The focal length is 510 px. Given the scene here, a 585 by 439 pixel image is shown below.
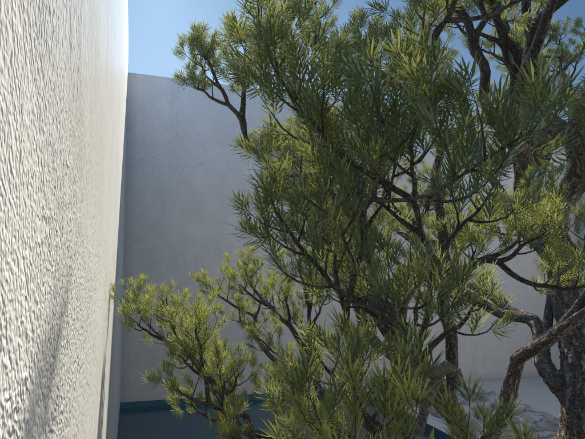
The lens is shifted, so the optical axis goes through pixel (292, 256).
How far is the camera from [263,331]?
4.55 m

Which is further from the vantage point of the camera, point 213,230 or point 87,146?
point 213,230

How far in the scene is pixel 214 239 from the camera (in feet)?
14.6

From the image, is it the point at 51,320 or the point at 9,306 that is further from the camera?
the point at 51,320

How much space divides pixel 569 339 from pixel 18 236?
2.06 m

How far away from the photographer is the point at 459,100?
514 millimetres

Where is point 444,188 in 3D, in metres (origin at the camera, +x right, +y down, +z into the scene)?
(0.16, -0.07, 0.54)

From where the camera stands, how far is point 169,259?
431cm

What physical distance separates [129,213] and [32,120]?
4.06 m

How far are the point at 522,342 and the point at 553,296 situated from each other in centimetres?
376

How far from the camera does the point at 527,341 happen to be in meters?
5.43

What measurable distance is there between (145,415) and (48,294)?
3.86m

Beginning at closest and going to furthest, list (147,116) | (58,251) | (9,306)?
(9,306), (58,251), (147,116)

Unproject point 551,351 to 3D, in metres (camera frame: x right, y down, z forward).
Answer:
(2.83, 1.04, 5.52)

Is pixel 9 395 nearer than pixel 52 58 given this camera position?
Yes

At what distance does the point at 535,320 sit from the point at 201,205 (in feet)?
9.93

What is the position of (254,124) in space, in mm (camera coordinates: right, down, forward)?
(-344, -1188, 4574)

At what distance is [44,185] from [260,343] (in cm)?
154

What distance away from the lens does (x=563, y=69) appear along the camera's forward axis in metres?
2.43

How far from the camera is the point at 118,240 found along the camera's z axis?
101 inches

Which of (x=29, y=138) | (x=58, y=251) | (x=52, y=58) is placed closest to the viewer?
(x=29, y=138)

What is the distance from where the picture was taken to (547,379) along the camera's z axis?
193 centimetres

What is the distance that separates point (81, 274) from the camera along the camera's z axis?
2.34 ft
